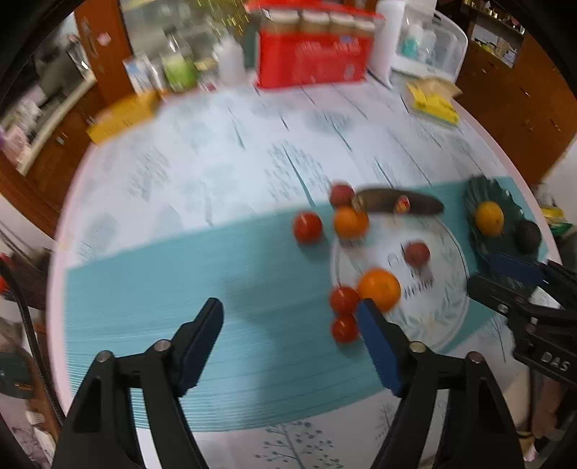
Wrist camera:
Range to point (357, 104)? About 38.9 cm.
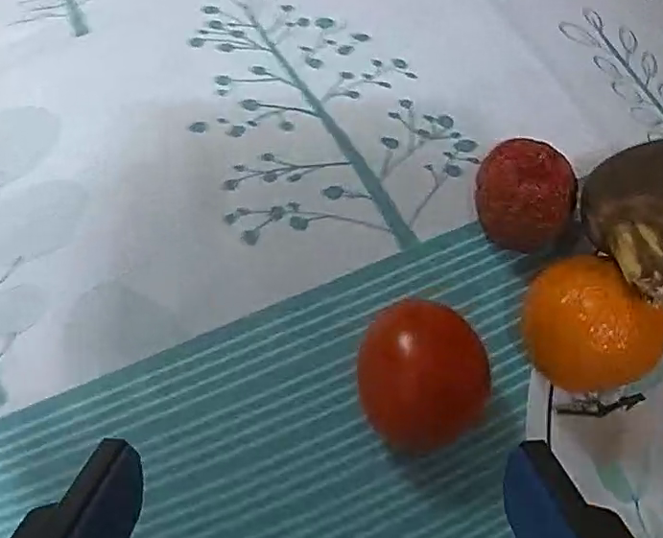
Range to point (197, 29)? About 20.2 cm.
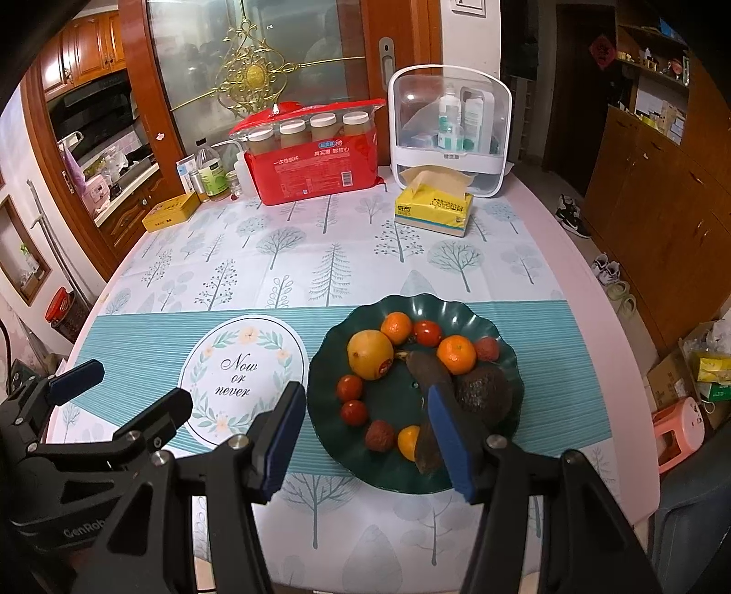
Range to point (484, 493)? About 6.0 cm.
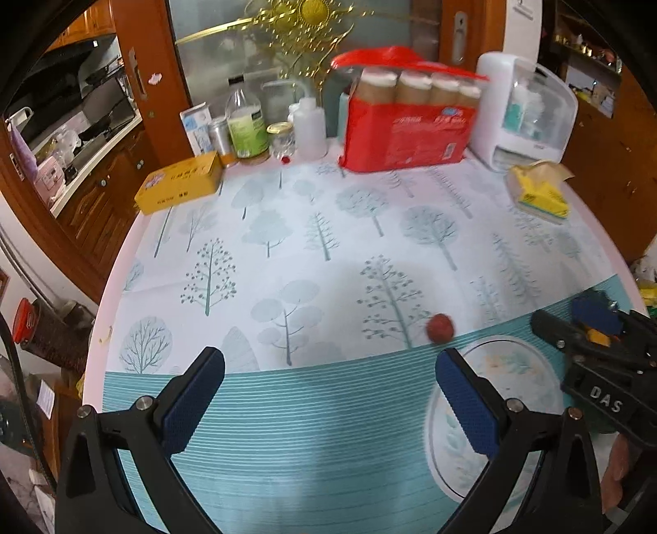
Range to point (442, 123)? About 35.5 cm.
